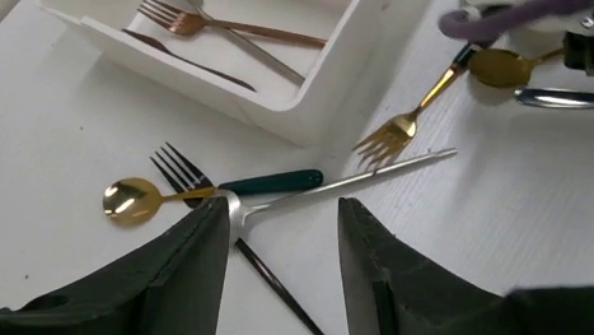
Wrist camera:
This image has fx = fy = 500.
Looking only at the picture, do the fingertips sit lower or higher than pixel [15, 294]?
The fingertips are higher in the picture.
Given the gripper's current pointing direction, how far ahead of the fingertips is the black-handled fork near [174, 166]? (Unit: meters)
Roughly 0.176 meters ahead of the tips.
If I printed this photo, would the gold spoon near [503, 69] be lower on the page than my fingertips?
No.
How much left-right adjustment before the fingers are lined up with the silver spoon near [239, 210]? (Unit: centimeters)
That's 3.9 centimeters left.
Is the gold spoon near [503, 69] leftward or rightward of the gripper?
My answer: right.
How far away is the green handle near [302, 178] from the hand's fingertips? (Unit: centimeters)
Around 23.0 centimeters to the green handle near [302, 178].
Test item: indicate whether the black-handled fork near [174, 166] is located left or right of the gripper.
left
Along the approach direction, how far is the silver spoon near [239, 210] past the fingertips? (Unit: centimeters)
12.4 centimeters forward.
